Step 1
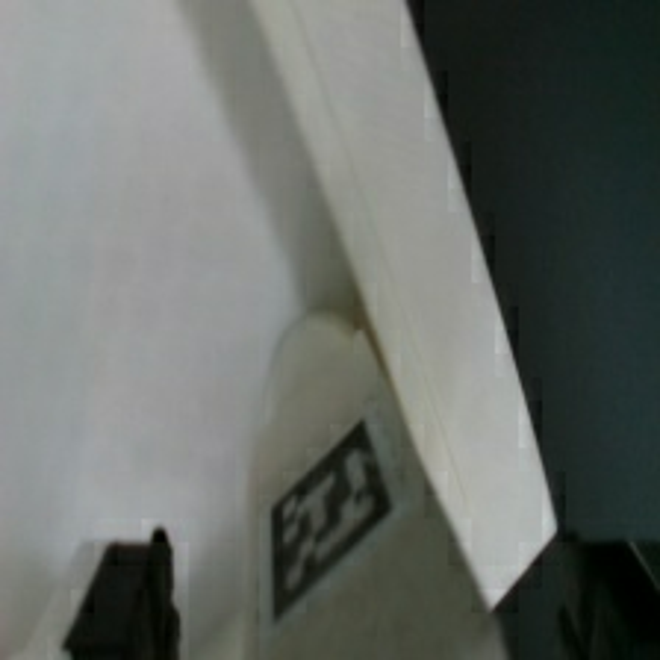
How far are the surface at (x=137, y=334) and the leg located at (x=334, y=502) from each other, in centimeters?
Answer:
7.8
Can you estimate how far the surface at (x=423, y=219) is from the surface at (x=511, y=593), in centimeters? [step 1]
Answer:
9.5
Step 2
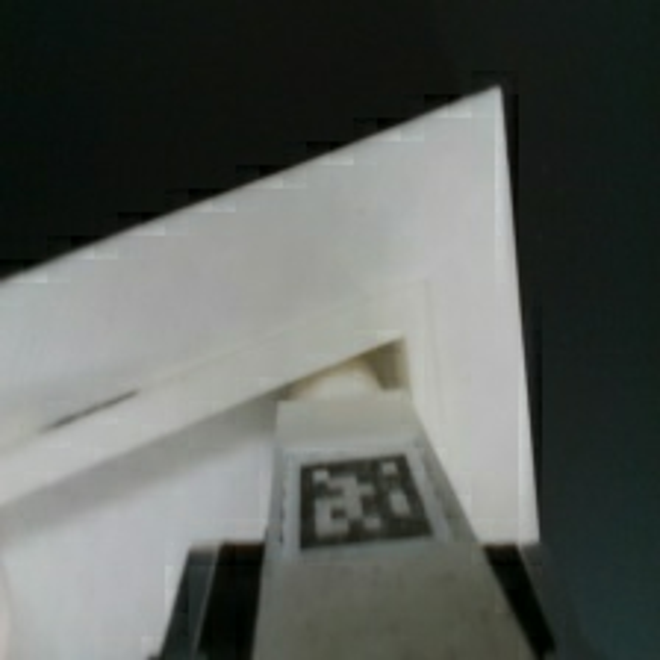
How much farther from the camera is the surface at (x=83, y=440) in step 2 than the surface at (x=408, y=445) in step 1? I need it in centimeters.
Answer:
3.5
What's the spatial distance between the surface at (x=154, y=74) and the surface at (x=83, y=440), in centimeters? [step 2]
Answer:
5.8
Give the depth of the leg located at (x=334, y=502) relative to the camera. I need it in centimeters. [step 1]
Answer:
7.6
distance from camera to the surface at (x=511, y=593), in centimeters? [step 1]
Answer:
16.2
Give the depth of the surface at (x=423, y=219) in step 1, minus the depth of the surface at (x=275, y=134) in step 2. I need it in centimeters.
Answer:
-2.3
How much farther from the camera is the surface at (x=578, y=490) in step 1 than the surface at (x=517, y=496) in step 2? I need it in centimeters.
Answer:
4.5
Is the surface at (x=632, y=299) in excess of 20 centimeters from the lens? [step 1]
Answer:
Nope
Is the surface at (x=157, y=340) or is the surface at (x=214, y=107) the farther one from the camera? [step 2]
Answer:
surface at (x=214, y=107)
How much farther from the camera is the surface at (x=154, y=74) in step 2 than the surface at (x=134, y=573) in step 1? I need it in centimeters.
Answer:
5.4
